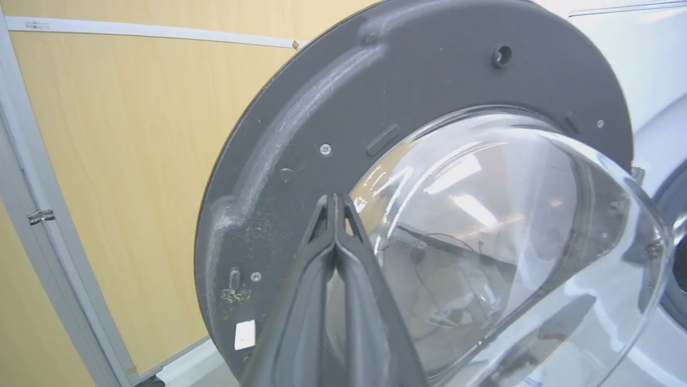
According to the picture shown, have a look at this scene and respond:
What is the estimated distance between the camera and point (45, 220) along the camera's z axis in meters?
0.39
